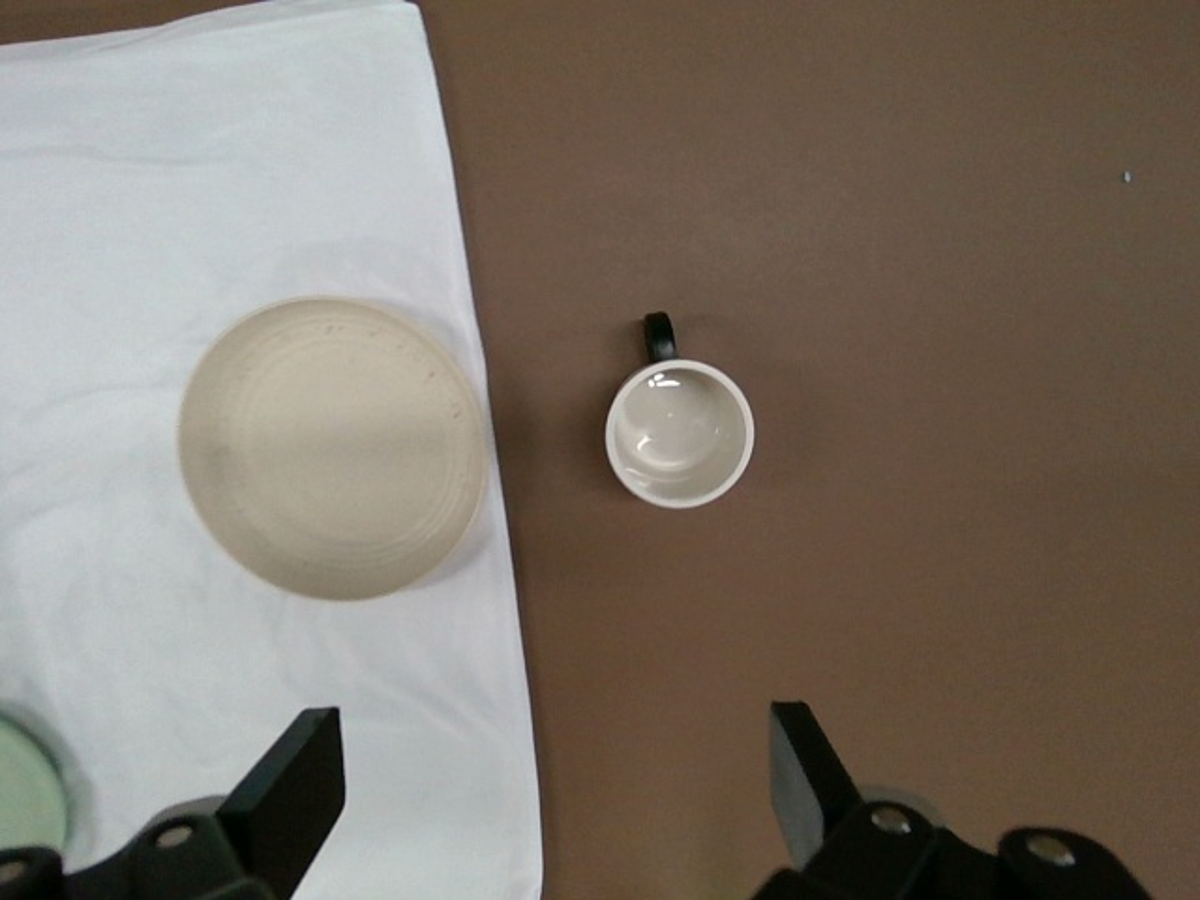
I'd like to know the width of the plate seen at x=334, y=449. Reply in plain English.
The estimated width of the plate seen at x=334, y=449 is 9 inches.
Give me the depth of the plate seen at x=334, y=449. Reply in plain English.
The camera's distance to the plate seen at x=334, y=449 comes out to 22 inches.
